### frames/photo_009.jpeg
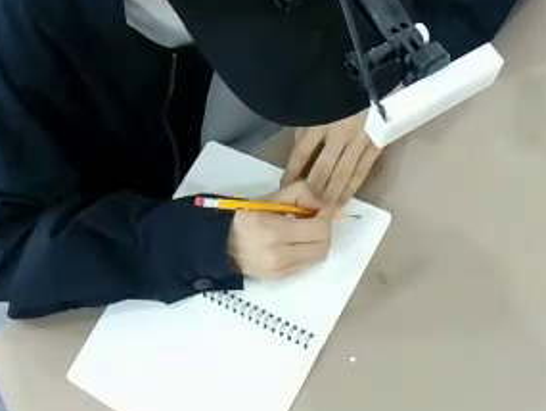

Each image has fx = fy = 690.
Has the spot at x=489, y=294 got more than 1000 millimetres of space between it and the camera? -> No.
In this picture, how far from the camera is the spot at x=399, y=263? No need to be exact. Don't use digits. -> Six hundred ten millimetres.
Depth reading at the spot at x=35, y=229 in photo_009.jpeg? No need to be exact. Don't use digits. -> Six hundred thirty millimetres.
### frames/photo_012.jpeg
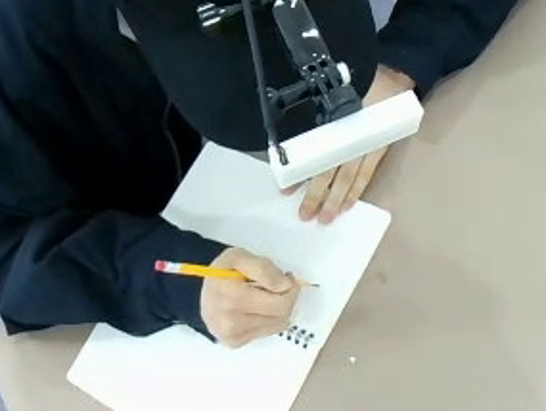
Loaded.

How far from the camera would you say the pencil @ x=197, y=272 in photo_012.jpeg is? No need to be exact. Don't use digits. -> Five hundred sixty-two millimetres.
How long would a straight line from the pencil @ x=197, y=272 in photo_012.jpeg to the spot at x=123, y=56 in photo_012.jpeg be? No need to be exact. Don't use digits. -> Two hundred four millimetres.
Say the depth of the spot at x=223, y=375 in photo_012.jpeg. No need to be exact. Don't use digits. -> Six hundred four millimetres.
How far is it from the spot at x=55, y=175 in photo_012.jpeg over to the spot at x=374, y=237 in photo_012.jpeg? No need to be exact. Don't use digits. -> Three hundred three millimetres.
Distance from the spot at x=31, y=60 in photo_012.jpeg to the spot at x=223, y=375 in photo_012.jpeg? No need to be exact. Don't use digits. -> Three hundred twenty-five millimetres.
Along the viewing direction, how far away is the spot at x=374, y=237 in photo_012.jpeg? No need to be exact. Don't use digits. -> Six hundred twenty-six millimetres.
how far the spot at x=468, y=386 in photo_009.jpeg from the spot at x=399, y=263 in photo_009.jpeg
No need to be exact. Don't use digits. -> One hundred twenty-six millimetres.
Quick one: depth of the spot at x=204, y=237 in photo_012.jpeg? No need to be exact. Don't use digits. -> Six hundred twenty-two millimetres.
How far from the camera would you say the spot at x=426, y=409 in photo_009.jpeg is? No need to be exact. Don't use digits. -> Five hundred fifty millimetres.
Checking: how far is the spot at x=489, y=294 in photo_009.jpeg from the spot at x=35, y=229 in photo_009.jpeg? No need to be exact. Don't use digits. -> Four hundred nineteen millimetres.
